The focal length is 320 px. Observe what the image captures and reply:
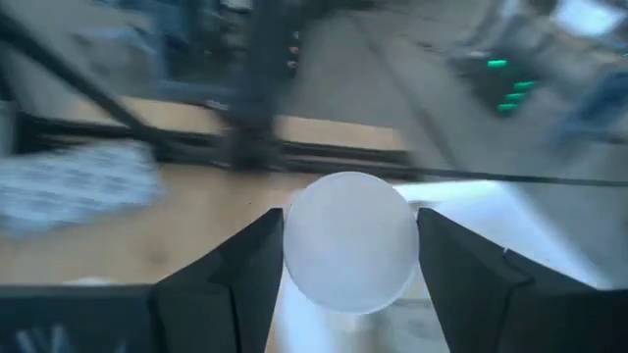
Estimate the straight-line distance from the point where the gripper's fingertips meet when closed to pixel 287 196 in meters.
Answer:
0.482

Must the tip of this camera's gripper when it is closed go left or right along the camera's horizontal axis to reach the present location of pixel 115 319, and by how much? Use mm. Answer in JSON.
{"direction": "left", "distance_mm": 32}

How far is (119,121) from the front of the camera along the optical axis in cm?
50.0

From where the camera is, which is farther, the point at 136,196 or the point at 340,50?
the point at 340,50

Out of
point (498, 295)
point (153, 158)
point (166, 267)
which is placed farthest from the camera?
point (153, 158)

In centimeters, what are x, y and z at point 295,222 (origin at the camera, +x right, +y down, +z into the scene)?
(-0.6, 1.4, 9.5)

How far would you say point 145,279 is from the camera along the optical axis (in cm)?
42.0

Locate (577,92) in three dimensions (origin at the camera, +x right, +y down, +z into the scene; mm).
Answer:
(2233, -712, 2665)

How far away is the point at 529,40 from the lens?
2.920 meters

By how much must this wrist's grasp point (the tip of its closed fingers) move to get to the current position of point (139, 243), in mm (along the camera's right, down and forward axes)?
(-262, 78, 345)

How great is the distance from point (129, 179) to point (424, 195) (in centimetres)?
42.7

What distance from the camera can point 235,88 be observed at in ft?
1.653

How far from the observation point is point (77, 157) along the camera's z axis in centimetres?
46.8

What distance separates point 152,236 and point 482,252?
0.485 metres

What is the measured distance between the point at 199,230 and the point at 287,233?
438 millimetres

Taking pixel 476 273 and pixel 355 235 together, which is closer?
pixel 476 273

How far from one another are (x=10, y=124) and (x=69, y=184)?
0.145 m

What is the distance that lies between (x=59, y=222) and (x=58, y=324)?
51.3cm

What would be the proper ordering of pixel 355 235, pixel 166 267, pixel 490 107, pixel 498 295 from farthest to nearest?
pixel 490 107
pixel 166 267
pixel 355 235
pixel 498 295

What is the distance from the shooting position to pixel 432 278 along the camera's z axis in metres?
0.089

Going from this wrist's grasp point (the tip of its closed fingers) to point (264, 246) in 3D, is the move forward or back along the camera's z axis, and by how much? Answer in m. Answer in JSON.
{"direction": "back", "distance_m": 0.028}

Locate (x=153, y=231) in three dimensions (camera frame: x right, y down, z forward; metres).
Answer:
(-0.240, 0.083, 0.471)

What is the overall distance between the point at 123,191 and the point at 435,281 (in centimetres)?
49.9

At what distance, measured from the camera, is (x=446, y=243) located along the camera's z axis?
8.4 cm

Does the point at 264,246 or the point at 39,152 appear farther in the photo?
the point at 39,152

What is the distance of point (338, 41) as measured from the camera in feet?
10.145

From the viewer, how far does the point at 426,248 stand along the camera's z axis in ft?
0.301
